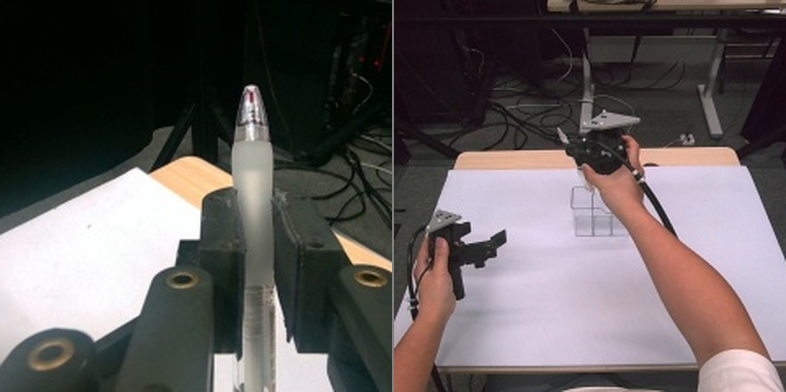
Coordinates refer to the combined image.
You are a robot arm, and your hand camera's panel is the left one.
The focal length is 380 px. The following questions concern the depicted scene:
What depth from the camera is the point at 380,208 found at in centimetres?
138.6

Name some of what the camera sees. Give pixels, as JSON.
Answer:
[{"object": "pen", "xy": [254, 243]}]

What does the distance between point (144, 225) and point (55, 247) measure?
3.79 inches

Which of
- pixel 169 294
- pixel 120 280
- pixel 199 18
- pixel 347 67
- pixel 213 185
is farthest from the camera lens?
pixel 347 67

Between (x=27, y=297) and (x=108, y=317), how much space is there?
83 millimetres

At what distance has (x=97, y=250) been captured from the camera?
16.03 inches

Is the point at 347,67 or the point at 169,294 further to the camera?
the point at 347,67

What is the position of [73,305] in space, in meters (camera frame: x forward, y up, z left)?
(0.354, -0.099, 0.111)

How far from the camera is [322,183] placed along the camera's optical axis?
1519 mm

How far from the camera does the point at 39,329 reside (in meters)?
0.337

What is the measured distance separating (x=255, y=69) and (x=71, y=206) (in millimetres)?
1271

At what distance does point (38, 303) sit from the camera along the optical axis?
35.8cm

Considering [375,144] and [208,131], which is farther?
[375,144]

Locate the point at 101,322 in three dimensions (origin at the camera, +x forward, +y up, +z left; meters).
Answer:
(0.338, -0.110, 0.082)

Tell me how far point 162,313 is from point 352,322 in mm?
31

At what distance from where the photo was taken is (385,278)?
0.220ft

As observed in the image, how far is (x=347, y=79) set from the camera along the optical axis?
1.590 m

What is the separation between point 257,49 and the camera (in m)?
1.504
